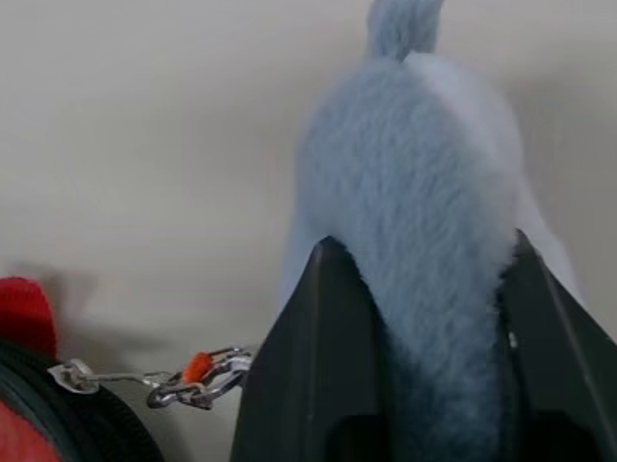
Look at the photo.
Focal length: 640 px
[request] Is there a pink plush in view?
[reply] No
[request] Find the plush. Give the pixel, then the depth in centimetres. Write 'not visible' for anything that's not in the picture.
[reply] (407,201), 7 cm
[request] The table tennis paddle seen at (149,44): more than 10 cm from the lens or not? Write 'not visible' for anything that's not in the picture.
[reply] not visible
